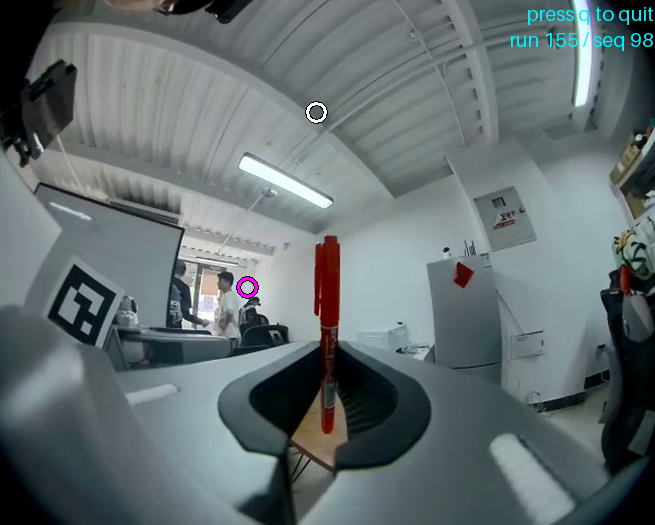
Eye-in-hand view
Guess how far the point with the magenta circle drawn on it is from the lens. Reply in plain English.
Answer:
About 15.5ft from the camera.
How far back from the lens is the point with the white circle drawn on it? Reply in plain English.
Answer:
Approximately 3.9ft.
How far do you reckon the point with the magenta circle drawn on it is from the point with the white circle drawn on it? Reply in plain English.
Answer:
Around 15.6ft, point to point.
